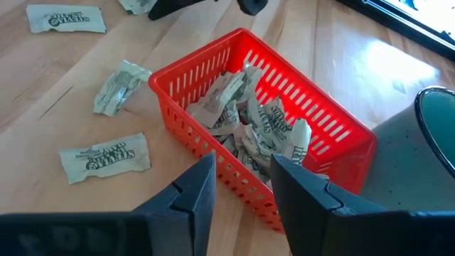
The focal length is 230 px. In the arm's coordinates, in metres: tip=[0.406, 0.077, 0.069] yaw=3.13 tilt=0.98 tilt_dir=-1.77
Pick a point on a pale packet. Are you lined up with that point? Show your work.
Pale packet: at (62, 18)
Going straight down, the gripper lands at: (211, 209)
Error right in the picture: about -0.152 m
Error up in the picture: about 0.156 m
Picture right, in the arm's axes = (cos(yaw), sin(yaw)) = (cos(3.13), sin(3.13)) = (-1.000, 0.012)
Picture up, in the arm's axes = (-sin(yaw), cos(yaw)) = (-0.012, -1.000)
Move = error right * picture right + error up * picture up = -0.152 * (-1.000, 0.012) + 0.156 * (-0.012, -1.000) = (0.150, -0.158) m
New position = tip + move = (0.406, 0.077) + (0.150, -0.158) = (0.556, -0.081) m
Length of the move = sqrt(0.150^2 + (-0.158)^2) = 0.218 m
Lined up (within 0.02 m)? 0.218 >= 0.02, so no
